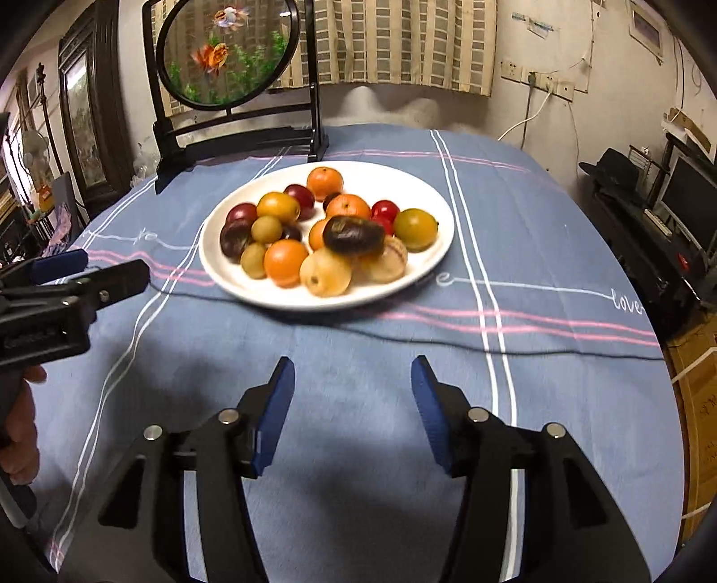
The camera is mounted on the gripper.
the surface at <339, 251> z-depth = 189 mm.
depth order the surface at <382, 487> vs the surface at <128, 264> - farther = The surface at <382, 487>.
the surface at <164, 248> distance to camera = 290 mm.
